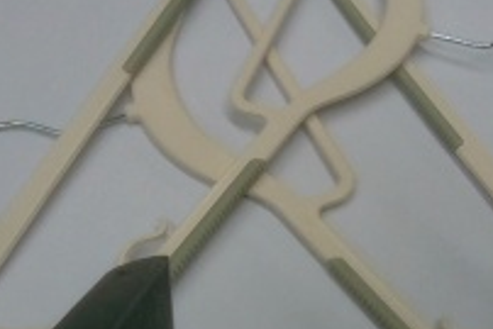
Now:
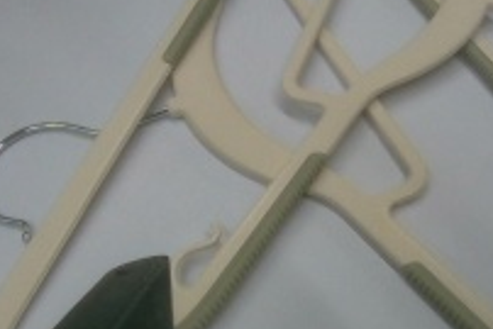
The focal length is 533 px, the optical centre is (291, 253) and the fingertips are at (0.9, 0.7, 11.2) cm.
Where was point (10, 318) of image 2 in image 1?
out of view
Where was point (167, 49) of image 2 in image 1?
[127, 60]
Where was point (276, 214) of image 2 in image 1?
[217, 212]
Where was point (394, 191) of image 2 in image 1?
[324, 195]
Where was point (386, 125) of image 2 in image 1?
[321, 137]
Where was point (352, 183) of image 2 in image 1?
[288, 187]
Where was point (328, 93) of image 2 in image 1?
[271, 106]
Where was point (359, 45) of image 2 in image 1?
[303, 64]
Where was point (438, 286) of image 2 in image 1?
[359, 282]
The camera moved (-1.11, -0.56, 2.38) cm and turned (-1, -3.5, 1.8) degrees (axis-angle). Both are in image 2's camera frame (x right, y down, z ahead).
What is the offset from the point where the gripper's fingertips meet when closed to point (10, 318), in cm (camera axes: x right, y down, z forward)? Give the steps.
In image 1: out of view, so can't triangulate
Depth ~ 17.4 cm
Right of the camera = (x - centre x) * depth / focal length = (10 - 291) * 17.4 / 533 = -9.2 cm
Down from the camera = (y - centre y) * depth / focal length = (318 - 253) * 17.4 / 533 = 2.1 cm
From the fingertips = (right, down, depth) - fingertips = (-9.2, 2.1, 17.4) - (0.9, 0.7, 11.2) = (-10.1, 1.4, 6.2) cm
Between the fingers? no
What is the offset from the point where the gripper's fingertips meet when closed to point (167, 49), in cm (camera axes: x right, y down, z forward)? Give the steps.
In image 1: (127, 60)
Lens distortion: small
With the camera's turn undone = (127, 60) rotated by (1, 3.5, -1.8) degrees = (155, 58)
Parallax in x = 155 - 167 = -12 px
Pixels from centre = 155 - 291 = -136 px
Depth = (focal length * move right - pixels from centre * move ahead) / parallax = (533 * (-1.11) - (-136) * 2.38) / (-12) = (-591.63 - (-323.68)) / (-12) = -267.95 / (-12) = 22.3 cm
Right of the camera = (x - centre x) * depth / focal length = (167 - 291) * 22.3 / 533 = -5.2 cm
Down from the camera = (y - centre y) * depth / focal length = (49 - 253) * 22.3 / 533 = -8.5 cm
From the fingertips = (right, down, depth) - fingertips = (-5.2, -8.5, 22.3) - (0.9, 0.7, 11.2) = (-6.1, -9.2, 11.1) cm
Between the fingers? no
